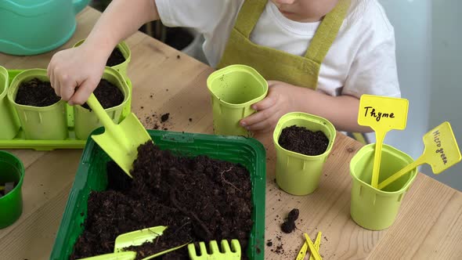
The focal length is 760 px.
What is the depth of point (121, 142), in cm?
95.9
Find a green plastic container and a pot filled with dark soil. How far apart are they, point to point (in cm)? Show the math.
Green plastic container: at (373, 198), depth ≈ 93.3 cm
Pot filled with dark soil: at (301, 151), depth ≈ 96.4 cm
Gap in the image plane ≈ 10.3 cm
Depth gap = 96.4 - 93.3 = 3.1 cm
Straight-line distance = √(gap in the image plane² + depth gap²) = √(10.3² + 3.1²) = 10.8 cm
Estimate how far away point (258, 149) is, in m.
0.98
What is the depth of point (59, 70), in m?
0.97
